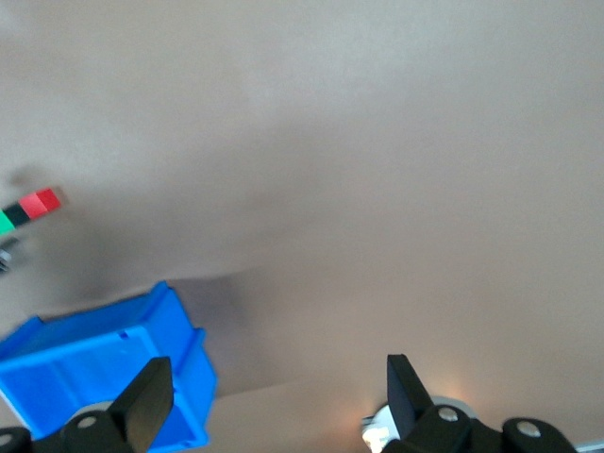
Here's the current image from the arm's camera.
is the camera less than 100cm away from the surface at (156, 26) Yes
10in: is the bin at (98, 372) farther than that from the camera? Yes
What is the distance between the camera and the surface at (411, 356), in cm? 71.6cm
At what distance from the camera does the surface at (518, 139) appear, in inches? 21.9in
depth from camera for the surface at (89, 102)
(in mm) 566mm
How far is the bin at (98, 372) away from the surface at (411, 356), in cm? 64.2cm
